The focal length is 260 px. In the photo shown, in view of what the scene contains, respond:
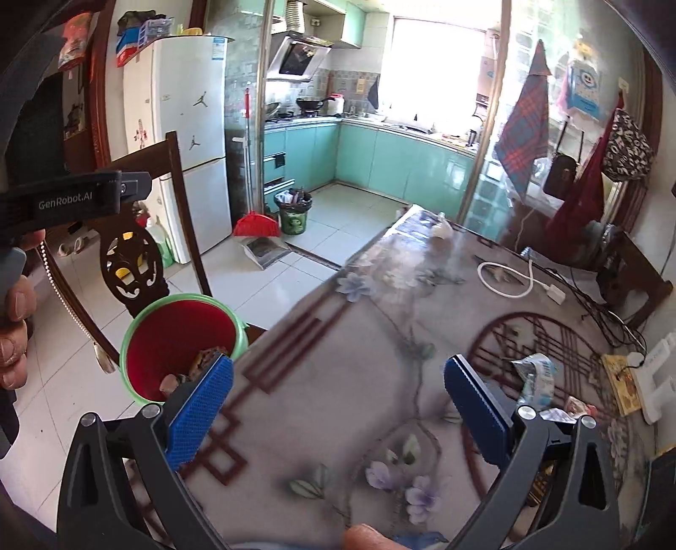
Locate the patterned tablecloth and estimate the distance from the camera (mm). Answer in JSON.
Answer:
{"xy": [380, 339], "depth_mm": 329}

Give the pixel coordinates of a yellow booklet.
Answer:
(620, 380)

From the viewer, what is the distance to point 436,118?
2.267 metres

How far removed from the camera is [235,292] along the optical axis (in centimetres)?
139.4

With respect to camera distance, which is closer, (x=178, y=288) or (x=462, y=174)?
(x=178, y=288)

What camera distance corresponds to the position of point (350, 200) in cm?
249.2

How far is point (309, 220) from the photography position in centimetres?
209.7

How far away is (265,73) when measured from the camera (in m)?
1.104

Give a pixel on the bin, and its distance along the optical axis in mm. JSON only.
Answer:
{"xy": [169, 334], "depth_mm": 455}

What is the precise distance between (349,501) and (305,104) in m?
2.900

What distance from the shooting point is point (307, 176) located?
92.85 inches

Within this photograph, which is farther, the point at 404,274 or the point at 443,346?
the point at 404,274

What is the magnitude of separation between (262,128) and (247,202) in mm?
501

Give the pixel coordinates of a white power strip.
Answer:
[646, 383]

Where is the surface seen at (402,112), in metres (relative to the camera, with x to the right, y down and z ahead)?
(0.724, -1.955, 2.415)

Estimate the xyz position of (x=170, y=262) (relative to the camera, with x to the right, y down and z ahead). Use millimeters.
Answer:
(-1151, -159, 1505)

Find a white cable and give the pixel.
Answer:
(506, 279)

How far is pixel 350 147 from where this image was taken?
2.513m

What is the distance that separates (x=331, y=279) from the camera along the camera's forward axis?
408mm

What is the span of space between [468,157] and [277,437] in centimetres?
253.9

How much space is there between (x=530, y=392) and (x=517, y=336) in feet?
0.399

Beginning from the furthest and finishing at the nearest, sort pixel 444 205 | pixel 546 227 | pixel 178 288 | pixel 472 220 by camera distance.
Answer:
pixel 444 205
pixel 178 288
pixel 472 220
pixel 546 227
